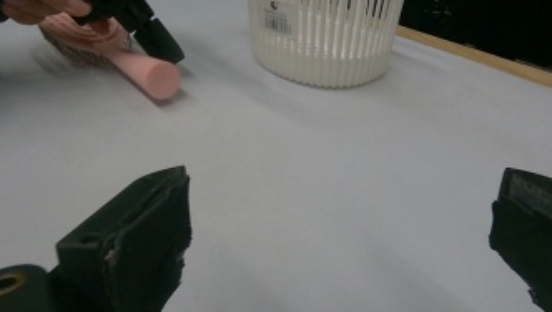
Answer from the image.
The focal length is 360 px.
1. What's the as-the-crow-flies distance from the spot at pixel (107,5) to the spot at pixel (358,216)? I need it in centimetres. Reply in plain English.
24.8cm
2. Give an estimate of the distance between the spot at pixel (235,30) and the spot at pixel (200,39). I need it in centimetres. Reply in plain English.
It comes to 4.8cm.
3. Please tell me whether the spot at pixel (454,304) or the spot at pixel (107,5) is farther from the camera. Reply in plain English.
I think the spot at pixel (107,5).
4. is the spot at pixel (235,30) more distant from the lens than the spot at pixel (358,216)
Yep
